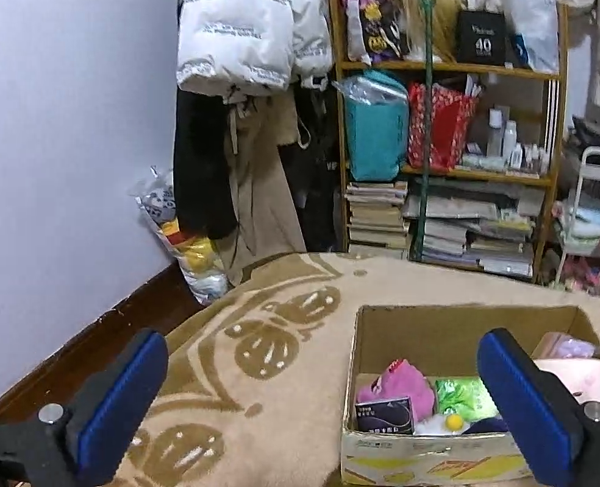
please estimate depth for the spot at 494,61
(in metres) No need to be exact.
0.88
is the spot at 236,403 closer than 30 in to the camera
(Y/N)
Y
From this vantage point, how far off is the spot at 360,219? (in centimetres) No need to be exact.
123
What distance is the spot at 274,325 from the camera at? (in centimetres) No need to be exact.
52
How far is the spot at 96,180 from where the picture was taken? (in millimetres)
1026
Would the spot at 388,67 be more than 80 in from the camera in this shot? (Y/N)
N
